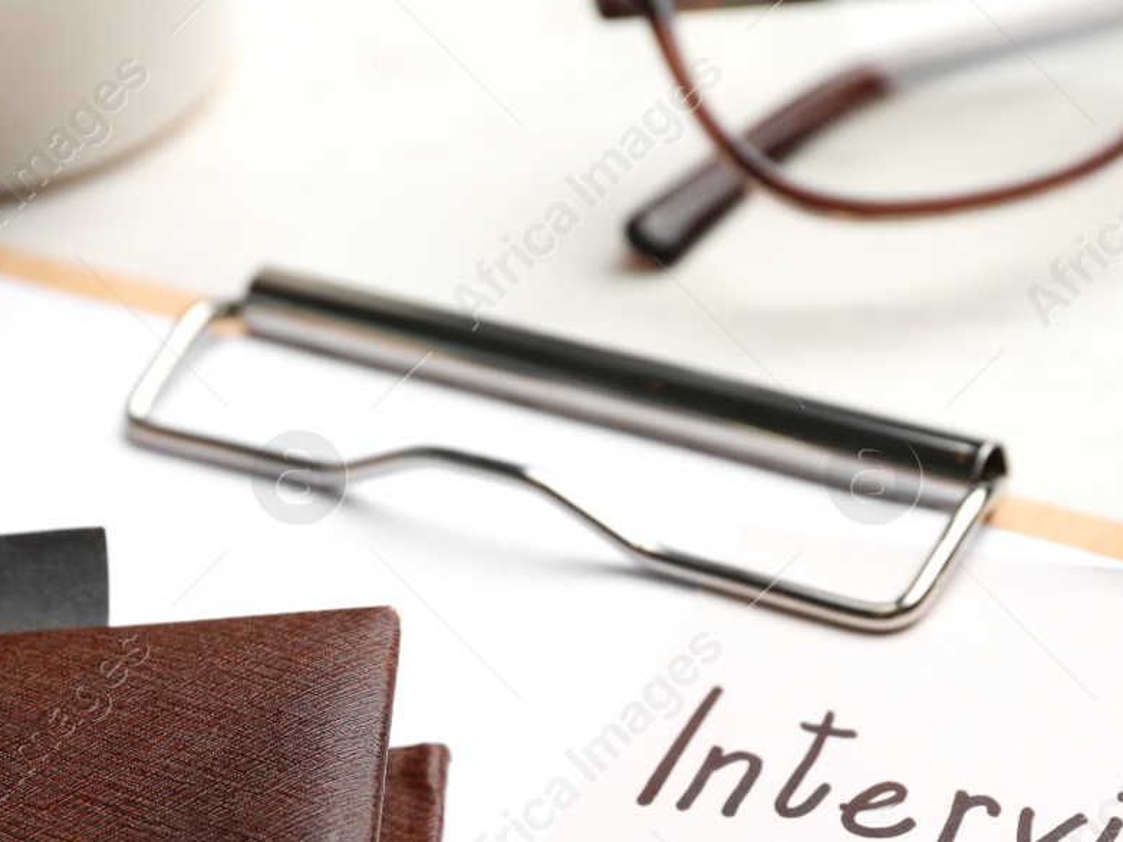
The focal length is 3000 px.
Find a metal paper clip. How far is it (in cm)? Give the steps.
Pixel: (602, 403)
Edges: (174, 334), (981, 513)
Size in pixels = √((981 − 174)² + (513 − 334)²) = 827 px
Actual size ≈ 9.4 cm
Depth = focal length × actual size ÷ size in pixels = 3000 × 9.4 ÷ 827 = 34.1 cm
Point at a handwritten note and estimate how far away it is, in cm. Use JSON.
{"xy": [1018, 824], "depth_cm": 29.2}
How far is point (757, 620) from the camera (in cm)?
31.9
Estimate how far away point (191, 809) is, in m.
0.267
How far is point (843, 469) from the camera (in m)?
0.332
